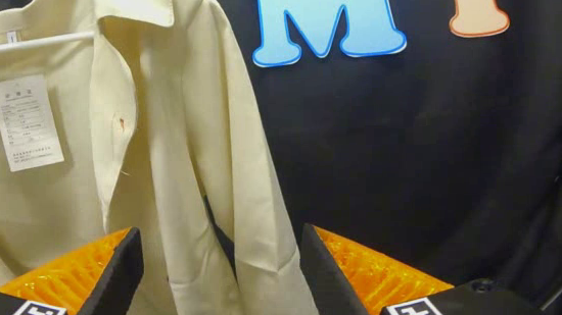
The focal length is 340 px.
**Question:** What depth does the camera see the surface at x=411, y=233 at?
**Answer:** About 90.6 centimeters from the camera.

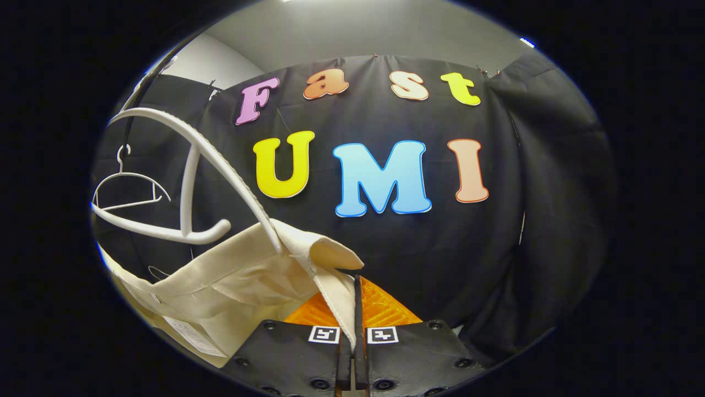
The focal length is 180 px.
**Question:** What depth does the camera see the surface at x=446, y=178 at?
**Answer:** About 59.9 centimeters from the camera.

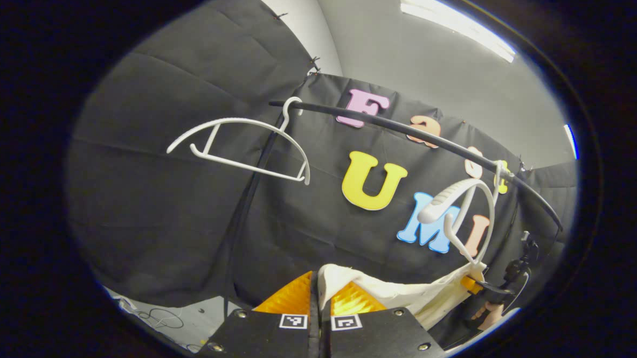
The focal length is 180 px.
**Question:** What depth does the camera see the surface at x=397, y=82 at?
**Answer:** About 200.1 centimeters from the camera.

